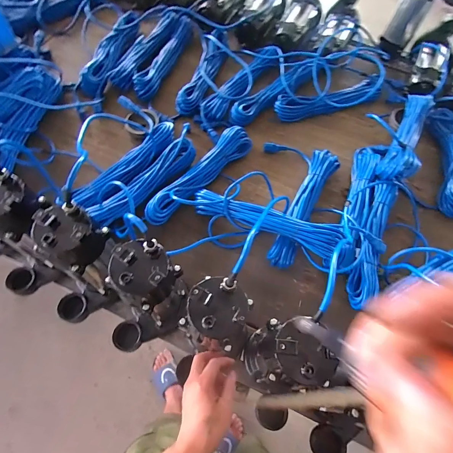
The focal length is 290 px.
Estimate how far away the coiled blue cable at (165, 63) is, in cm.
91.9
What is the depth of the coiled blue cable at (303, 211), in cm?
71.1
